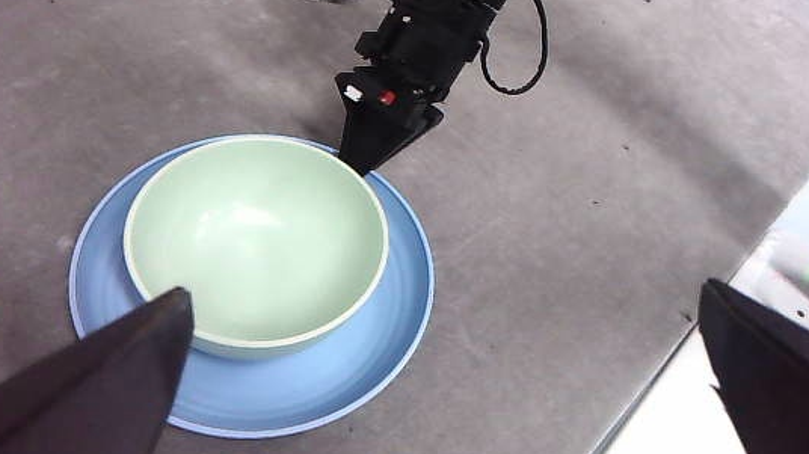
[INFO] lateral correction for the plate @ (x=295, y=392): left
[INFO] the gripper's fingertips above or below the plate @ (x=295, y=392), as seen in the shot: above
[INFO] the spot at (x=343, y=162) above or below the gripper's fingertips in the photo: above
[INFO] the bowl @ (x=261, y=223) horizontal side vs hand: left
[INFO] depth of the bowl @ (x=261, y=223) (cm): 43.2
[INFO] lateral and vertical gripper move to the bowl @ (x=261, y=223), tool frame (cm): left: 11.9 / down: 13.1
